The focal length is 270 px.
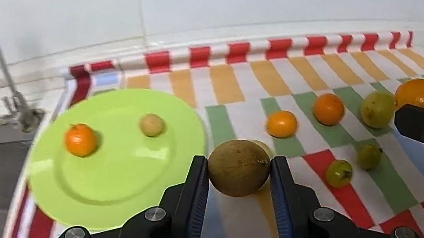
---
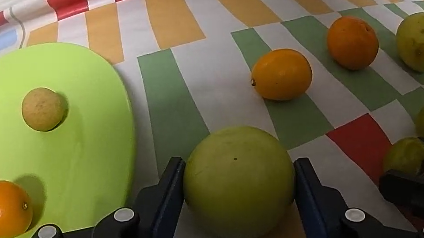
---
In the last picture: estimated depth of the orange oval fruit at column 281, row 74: 0.158 metres
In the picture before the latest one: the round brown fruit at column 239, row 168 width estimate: 0.026 metres
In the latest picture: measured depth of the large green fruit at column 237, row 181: 0.093 metres
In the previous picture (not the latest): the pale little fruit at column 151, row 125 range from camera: 0.305 metres
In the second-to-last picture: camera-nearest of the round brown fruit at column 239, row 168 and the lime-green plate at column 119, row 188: the round brown fruit
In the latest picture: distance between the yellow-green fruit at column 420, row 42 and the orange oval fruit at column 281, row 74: 0.119 metres
